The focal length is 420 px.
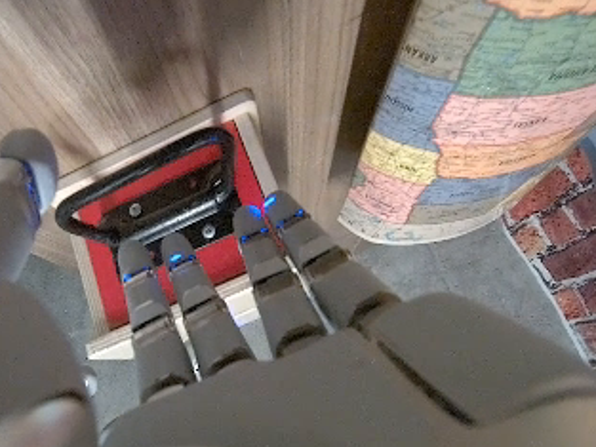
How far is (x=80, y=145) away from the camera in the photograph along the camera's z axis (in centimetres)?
23.9

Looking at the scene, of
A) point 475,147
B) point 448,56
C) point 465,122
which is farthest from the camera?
point 475,147

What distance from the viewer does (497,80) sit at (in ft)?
0.696

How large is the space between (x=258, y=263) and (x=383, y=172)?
206 mm

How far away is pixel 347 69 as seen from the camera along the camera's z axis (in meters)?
0.309

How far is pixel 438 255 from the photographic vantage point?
41.40 inches

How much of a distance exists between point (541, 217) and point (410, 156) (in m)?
0.795

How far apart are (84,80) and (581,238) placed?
3.040 ft

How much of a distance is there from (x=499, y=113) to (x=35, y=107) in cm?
23.2

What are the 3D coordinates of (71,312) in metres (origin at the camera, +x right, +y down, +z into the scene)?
(-0.559, 0.202, 0.938)

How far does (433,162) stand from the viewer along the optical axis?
28.8cm

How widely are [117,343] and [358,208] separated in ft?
0.777

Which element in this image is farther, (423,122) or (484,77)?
(423,122)

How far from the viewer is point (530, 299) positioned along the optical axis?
1.025 m

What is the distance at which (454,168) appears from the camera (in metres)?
0.294

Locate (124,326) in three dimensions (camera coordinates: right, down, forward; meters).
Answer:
(-0.110, 0.060, 0.247)

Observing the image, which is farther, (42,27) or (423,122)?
(423,122)

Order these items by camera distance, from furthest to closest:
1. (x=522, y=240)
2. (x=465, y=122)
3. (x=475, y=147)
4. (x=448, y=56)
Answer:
(x=522, y=240) > (x=475, y=147) > (x=465, y=122) > (x=448, y=56)

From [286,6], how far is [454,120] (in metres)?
0.102

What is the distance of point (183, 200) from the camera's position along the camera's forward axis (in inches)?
9.81

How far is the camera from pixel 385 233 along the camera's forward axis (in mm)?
429

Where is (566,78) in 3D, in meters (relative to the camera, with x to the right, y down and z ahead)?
(0.112, -0.056, 0.214)
